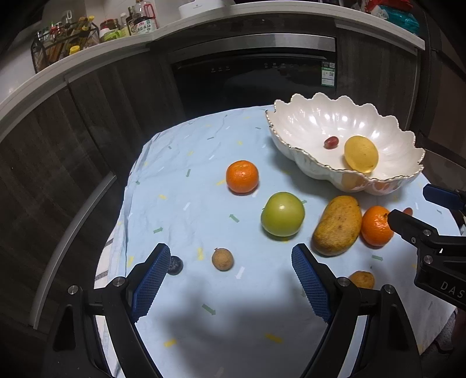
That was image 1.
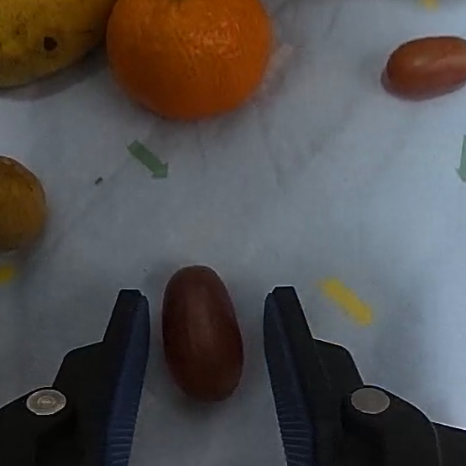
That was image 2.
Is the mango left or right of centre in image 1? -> Right.
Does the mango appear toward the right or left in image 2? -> Left.
